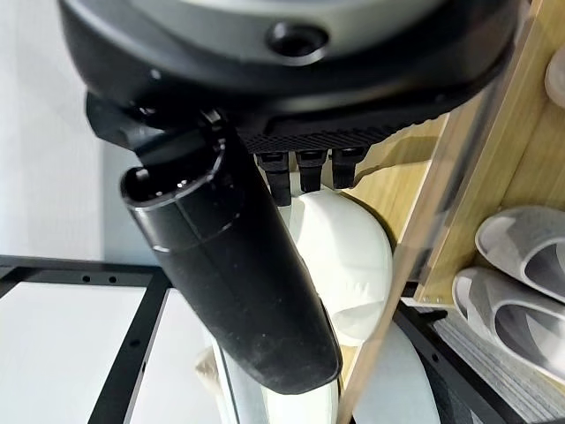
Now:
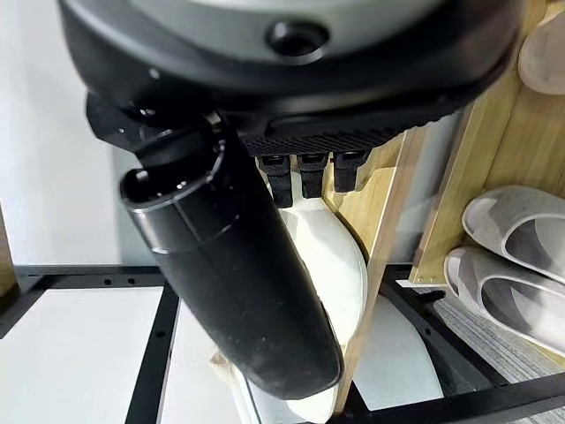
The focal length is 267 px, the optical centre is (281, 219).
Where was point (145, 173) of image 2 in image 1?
on the gripper
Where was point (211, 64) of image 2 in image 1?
on the gripper
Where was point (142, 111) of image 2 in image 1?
on the gripper
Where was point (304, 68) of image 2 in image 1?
on the gripper
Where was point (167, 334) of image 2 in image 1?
[142, 343]
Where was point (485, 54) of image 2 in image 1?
on the gripper
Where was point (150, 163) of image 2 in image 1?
on the gripper
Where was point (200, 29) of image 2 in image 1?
on the gripper
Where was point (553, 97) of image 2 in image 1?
out of view
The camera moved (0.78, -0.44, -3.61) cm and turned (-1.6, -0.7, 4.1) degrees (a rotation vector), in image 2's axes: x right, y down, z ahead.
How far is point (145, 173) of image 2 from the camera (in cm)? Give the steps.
In image 1: it moves with the camera, so can't triangulate
Estimated depth ≈ 5.9 cm
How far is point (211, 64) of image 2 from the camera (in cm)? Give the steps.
In image 1: it moves with the camera, so can't triangulate
Estimated depth ≈ 4.3 cm
